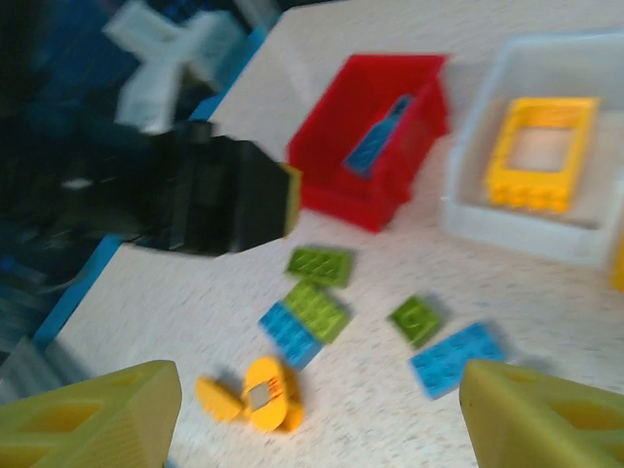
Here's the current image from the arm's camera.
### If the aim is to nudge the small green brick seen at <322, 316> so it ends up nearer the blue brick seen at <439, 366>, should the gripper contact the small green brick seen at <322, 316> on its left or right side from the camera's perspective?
left

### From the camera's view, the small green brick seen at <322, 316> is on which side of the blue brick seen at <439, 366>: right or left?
left

